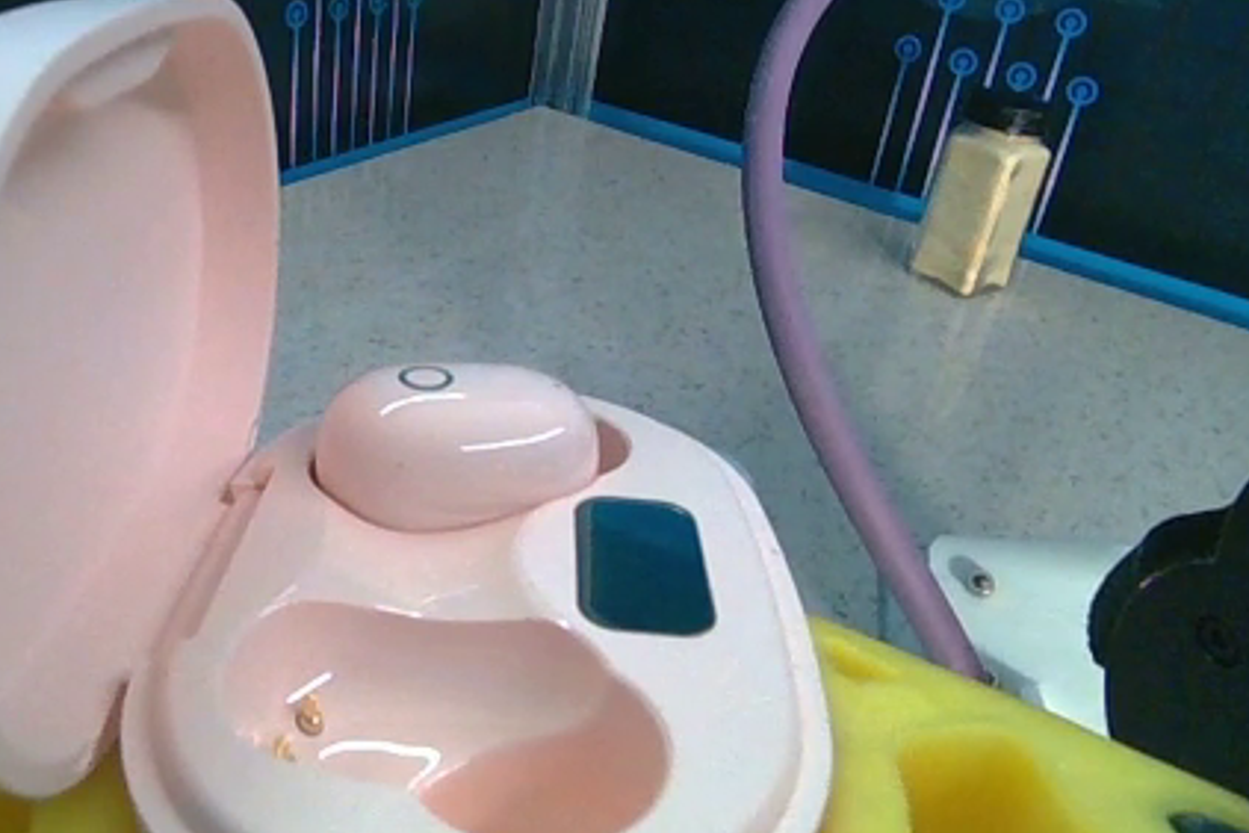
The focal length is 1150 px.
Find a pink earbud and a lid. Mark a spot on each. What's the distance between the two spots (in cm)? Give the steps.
Pink earbud: at (423, 447), depth ≈ 8.1 cm
Lid: at (993, 107), depth ≈ 59.7 cm
Gap across the image ≈ 29.3 cm
Depth gap = 59.7 - 8.1 = 51.6 cm
Total distance = √(gap across the image² + depth gap²) = √(29.3² + 51.6²) = 59.3 cm
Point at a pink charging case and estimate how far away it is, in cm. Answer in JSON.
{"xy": [403, 751], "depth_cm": 6.3}
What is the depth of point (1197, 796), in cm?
6.3
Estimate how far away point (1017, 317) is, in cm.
60.5
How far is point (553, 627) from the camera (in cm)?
6.7
